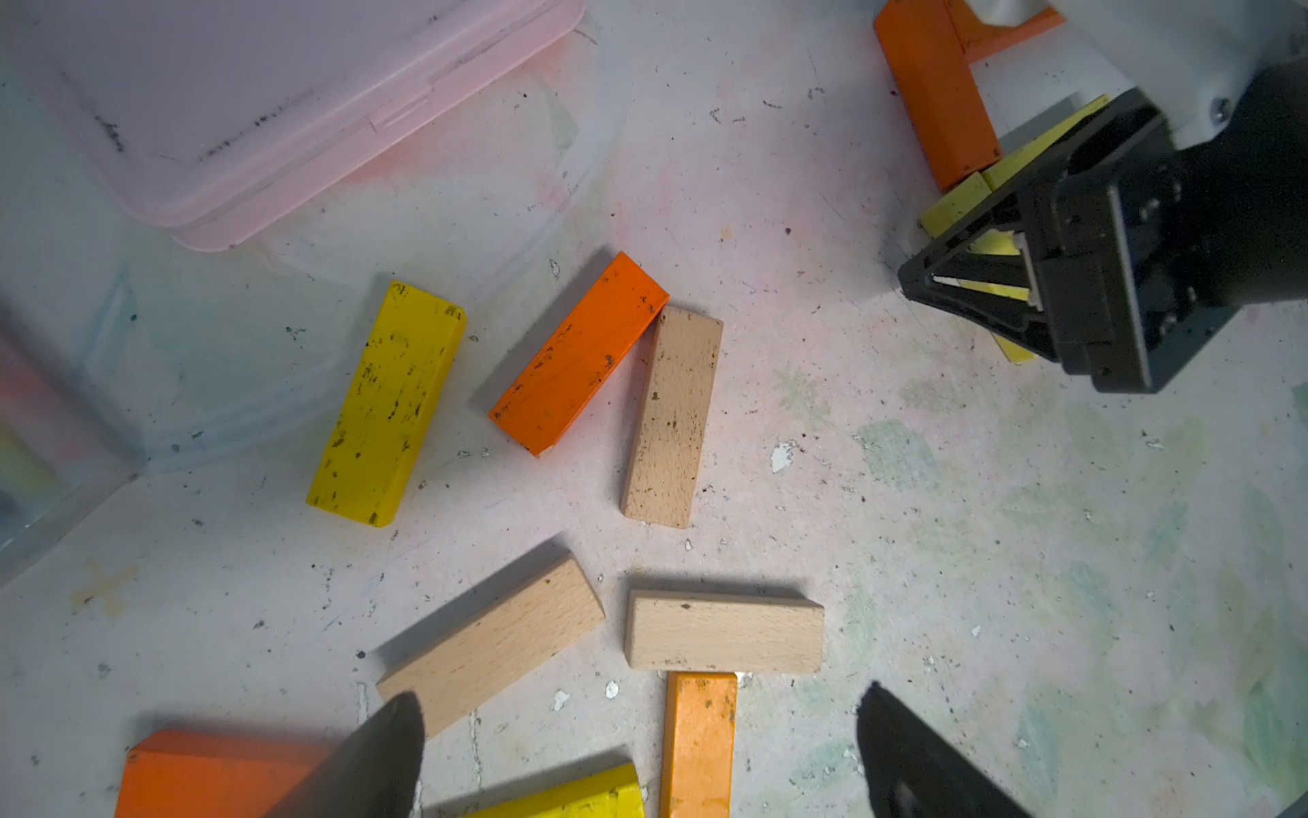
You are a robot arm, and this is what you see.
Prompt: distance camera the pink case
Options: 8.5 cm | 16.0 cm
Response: 16.0 cm

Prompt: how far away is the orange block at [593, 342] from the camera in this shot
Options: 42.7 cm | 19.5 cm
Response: 19.5 cm

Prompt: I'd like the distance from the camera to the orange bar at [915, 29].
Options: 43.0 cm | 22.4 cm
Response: 22.4 cm

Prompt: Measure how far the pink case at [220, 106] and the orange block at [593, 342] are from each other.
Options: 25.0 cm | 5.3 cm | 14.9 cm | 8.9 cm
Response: 14.9 cm

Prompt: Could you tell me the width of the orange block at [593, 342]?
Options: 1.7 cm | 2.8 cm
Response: 2.8 cm

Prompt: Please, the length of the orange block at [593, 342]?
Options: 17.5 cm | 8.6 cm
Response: 8.6 cm

